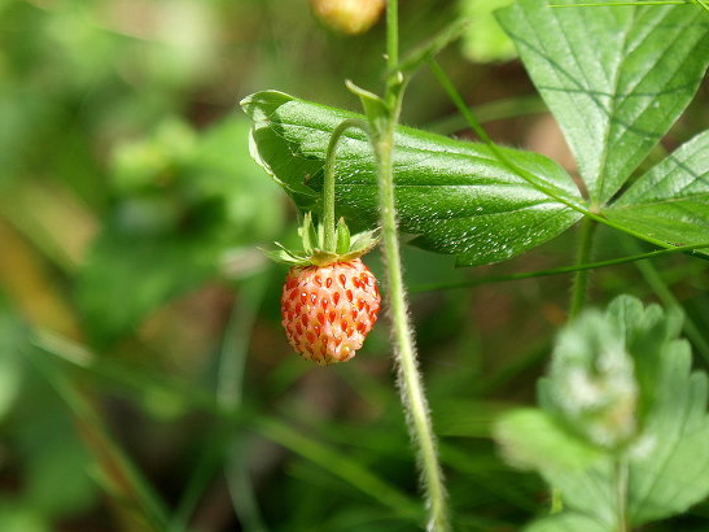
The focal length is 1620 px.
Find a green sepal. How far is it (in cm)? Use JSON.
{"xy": [336, 241], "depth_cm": 16.1}
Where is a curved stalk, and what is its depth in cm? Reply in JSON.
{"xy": [329, 181], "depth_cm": 15.5}
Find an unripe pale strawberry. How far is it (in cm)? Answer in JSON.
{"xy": [329, 309], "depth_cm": 15.8}
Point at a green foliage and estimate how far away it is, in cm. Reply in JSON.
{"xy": [622, 113], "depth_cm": 17.4}
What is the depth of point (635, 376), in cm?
13.7
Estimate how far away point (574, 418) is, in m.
0.135
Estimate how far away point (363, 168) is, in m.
0.168
